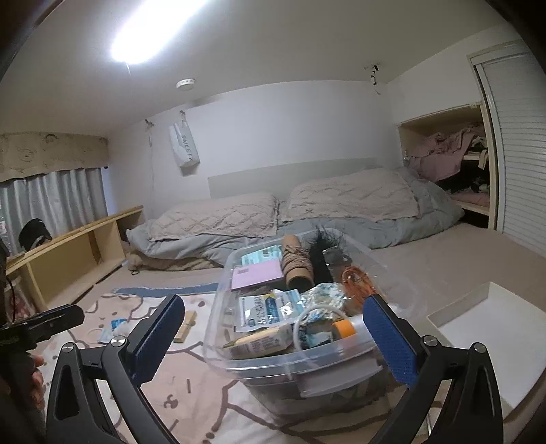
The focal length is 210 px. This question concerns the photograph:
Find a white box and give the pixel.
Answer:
(494, 341)

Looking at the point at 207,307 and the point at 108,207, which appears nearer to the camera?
the point at 207,307

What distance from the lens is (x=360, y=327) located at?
191 millimetres

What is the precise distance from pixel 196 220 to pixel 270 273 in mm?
749

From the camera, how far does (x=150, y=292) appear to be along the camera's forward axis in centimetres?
69.8

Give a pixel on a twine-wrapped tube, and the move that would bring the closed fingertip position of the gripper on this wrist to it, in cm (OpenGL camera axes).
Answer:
(297, 264), offset (3.6, -1.3, -22.4)

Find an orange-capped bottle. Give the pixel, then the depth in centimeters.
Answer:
(343, 329), 19.4 centimeters

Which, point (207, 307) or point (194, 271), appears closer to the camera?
point (207, 307)

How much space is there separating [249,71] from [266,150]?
20.64 inches

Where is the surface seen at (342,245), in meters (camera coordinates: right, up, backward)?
(0.131, -0.020, -0.394)

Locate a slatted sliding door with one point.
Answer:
(518, 153)

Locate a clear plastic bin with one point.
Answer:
(307, 372)

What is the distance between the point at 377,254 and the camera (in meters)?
0.769

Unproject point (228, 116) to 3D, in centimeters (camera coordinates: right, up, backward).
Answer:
(-30.3, 77.4, -119.4)

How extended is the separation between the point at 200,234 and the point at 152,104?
36.69 inches

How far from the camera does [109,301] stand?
615 mm

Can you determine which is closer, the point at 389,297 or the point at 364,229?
the point at 389,297

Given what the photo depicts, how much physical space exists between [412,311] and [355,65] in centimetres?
134.8

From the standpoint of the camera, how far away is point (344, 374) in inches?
6.54

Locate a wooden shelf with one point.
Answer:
(78,246)

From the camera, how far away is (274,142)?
1.257 m

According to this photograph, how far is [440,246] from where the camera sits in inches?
26.45

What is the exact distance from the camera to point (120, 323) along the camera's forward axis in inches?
20.31
